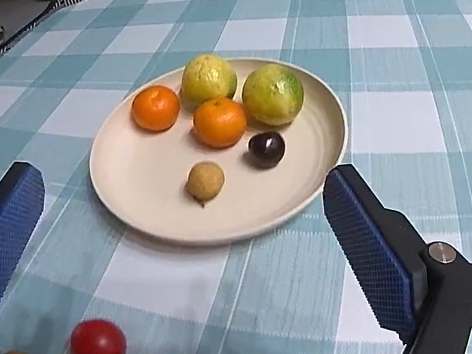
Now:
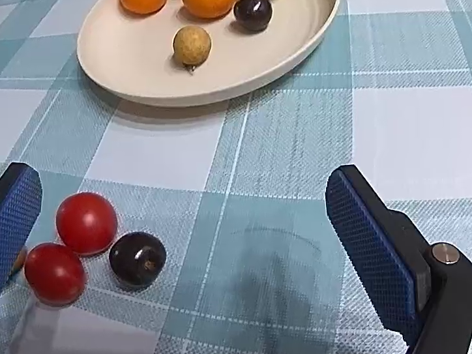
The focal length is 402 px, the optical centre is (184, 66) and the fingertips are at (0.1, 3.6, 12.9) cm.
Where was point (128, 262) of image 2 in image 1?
out of view
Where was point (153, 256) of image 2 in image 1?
out of view
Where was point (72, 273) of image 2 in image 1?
out of view
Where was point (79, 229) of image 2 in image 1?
[90, 350]
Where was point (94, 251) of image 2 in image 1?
out of view
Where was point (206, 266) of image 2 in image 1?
out of view
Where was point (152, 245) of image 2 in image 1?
out of view
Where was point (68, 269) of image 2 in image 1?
out of view
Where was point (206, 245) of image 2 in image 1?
out of view
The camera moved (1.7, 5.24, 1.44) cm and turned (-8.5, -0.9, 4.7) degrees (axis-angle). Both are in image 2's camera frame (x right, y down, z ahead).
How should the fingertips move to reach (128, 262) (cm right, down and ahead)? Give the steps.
Match in image 1: out of view, so can't triangulate
Depth by eye: about 16.8 cm
Right of the camera: about -2.6 cm
Down from the camera: about 9.0 cm
Offset = (right, down, depth) - fingertips = (-2.6, 9.0, 16.8) - (0.1, 3.6, 12.9) = (-2.7, 5.4, 3.9) cm
If I closed now, would that point be between the fingertips? no
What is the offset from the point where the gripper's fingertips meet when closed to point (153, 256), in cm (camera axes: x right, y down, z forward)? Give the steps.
Match in image 1: out of view, so can't triangulate
Depth by eye: about 17.1 cm
Right of the camera: about -1.4 cm
Down from the camera: about 8.8 cm
Offset = (right, down, depth) - fingertips = (-1.4, 8.8, 17.1) - (0.1, 3.6, 12.9) = (-1.5, 5.2, 4.2) cm
If I closed now, would that point be between the fingertips? no
